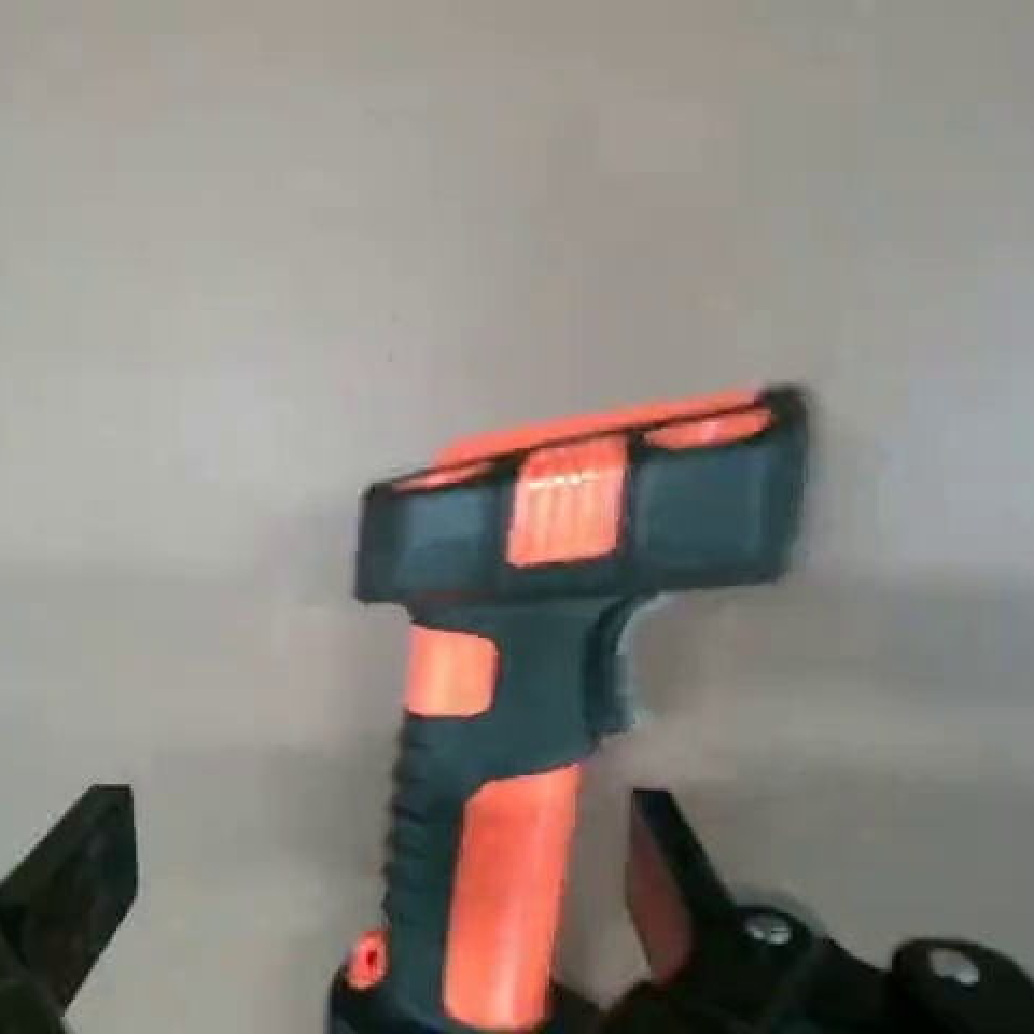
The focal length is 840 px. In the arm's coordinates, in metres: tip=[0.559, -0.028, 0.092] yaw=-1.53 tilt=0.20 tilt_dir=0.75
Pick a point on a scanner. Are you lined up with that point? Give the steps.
Scanner: pixel (567, 565)
Where the gripper would land: (420, 751)
Gap right in the image: about 0.034 m
Gap up in the image: about 0.044 m
Image right, in the arm's axes = (cos(yaw), sin(yaw)) = (cos(-1.53), sin(-1.53)) = (0.041, -0.999)
Image up, in the arm's axes = (-sin(yaw), cos(yaw)) = (0.999, 0.041)
Move = gap right * image right + gap up * image up = 0.034 * (0.041, -0.999) + 0.044 * (0.999, 0.041) = (0.045, -0.032) m
Goal = tip + move = (0.559, -0.028) + (0.045, -0.032) = (0.604, -0.060) m
Length of the move = sqrt(0.045^2 + (-0.032)^2) = 0.055 m
Lined up (within 0.02 m)? 0.055 >= 0.02, so no
